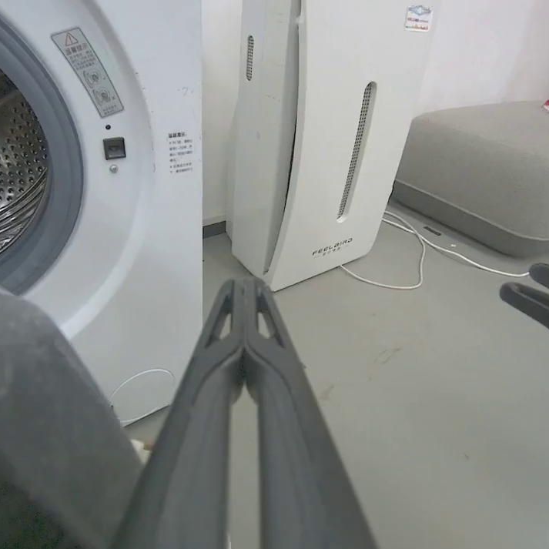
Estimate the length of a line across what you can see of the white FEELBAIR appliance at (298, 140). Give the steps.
Actual span ≈ 38.9 cm
Endpoints: (236, 136), (402, 148)
Apparent span = √((402 - 236)² + (148 - 136)²) = 166 px
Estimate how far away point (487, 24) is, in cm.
130.0
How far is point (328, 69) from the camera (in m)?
0.671
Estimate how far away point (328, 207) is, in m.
0.863
